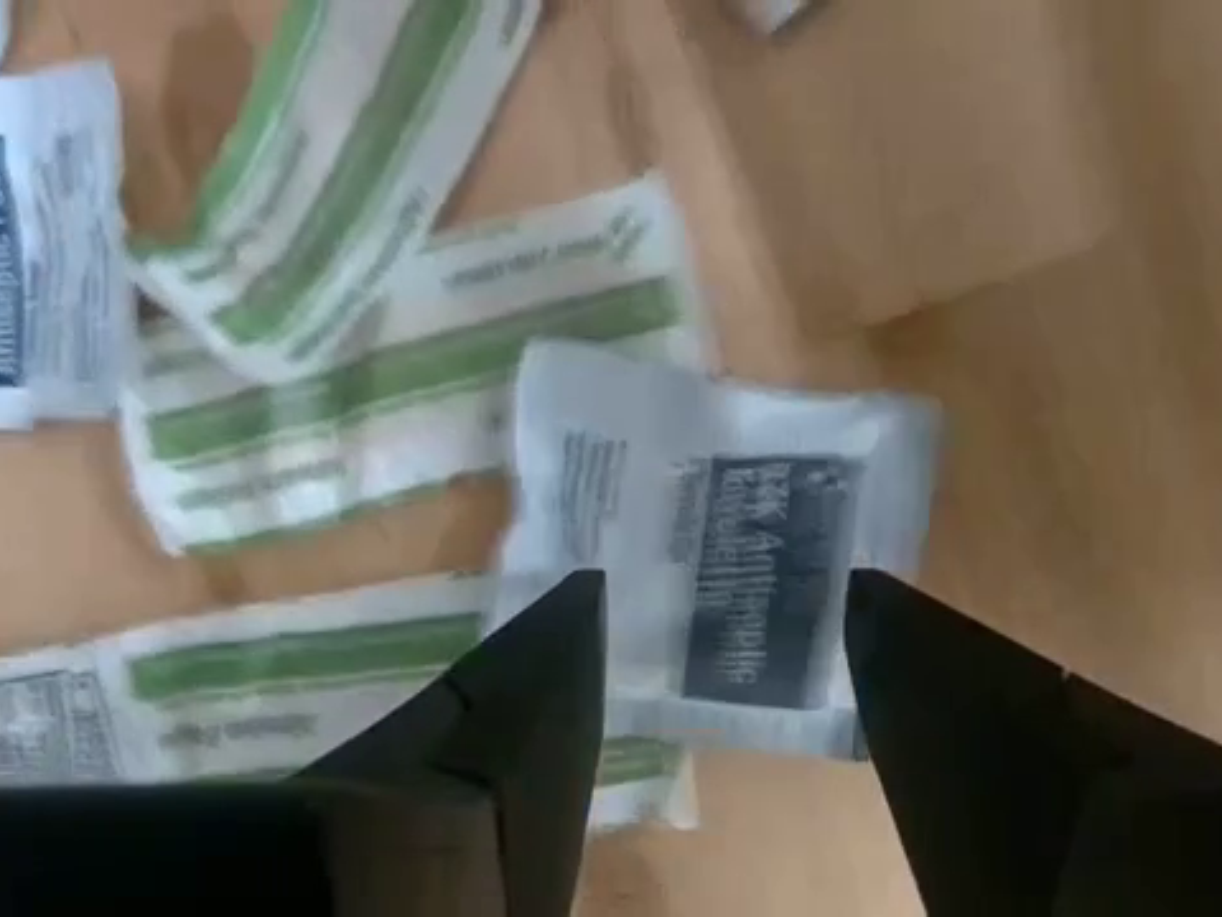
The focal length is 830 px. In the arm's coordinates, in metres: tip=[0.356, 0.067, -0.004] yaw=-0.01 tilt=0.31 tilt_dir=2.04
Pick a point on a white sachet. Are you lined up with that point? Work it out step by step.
White sachet: pixel (719, 561)
Going straight down, the gripper lands at: (741, 588)
Offset right in the picture: about -0.003 m
Offset up in the picture: about 0.003 m
Picture right, in the arm's axes = (cos(yaw), sin(yaw)) = (cos(-0.01), sin(-0.01)) = (1.000, -0.010)
Picture up, in the arm's axes = (-sin(yaw), cos(yaw)) = (0.010, 1.000)
Move = offset right * picture right + offset up * picture up = -0.003 * (1.000, -0.010) + 0.003 * (0.010, 1.000) = (-0.003, 0.003) m
Goal = tip + move = (0.356, 0.067) + (-0.003, 0.003) = (0.353, 0.070) m
Distance to move = sqrt((-0.003)^2 + 0.003^2) = 0.004 m
Lined up (within 0.02 m)? 0.004 < 0.02, so yes
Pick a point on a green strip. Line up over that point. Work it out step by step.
Green strip: pixel (403, 357)
Going straight down, the gripper lands at: (741, 588)
Offset right in the picture: about -0.046 m
Offset up in the picture: about 0.031 m
Picture right, in the arm's axes = (cos(yaw), sin(yaw)) = (cos(-0.01), sin(-0.01)) = (1.000, -0.010)
Picture up, in the arm's axes = (-sin(yaw), cos(yaw)) = (0.010, 1.000)
Move = offset right * picture right + offset up * picture up = -0.046 * (1.000, -0.010) + 0.031 * (0.010, 1.000) = (-0.046, 0.031) m
Goal = tip + move = (0.356, 0.067) + (-0.046, 0.031) = (0.310, 0.098) m
Distance to move = sqrt((-0.046)^2 + 0.031^2) = 0.055 m
Lined up before the move (within 0.02 m)? 0.055 >= 0.02, so no
